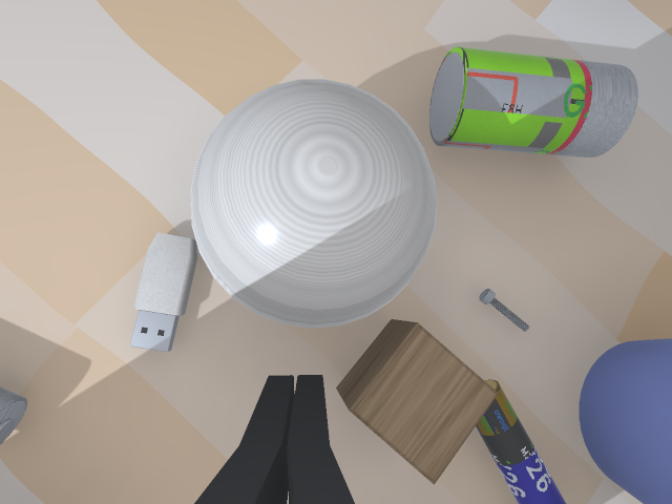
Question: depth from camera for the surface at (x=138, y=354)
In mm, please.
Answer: The surface at (x=138, y=354) sits 129mm from the camera.

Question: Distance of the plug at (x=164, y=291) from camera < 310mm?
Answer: Yes.

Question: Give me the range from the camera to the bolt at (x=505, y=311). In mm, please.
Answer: The depth of the bolt at (x=505, y=311) is 143mm.

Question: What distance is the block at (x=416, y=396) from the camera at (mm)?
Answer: The range from the camera to the block at (x=416, y=396) is 107mm.

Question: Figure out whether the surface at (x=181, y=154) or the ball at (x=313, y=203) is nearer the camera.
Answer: Checking the ball at (x=313, y=203) against the surface at (x=181, y=154), the one with less depth is the ball at (x=313, y=203).

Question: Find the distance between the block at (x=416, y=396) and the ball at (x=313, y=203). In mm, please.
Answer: Measured in 3D, the distance from the block at (x=416, y=396) to the ball at (x=313, y=203) is 65mm.

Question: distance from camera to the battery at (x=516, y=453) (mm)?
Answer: The camera is separated from the battery at (x=516, y=453) by 126mm.

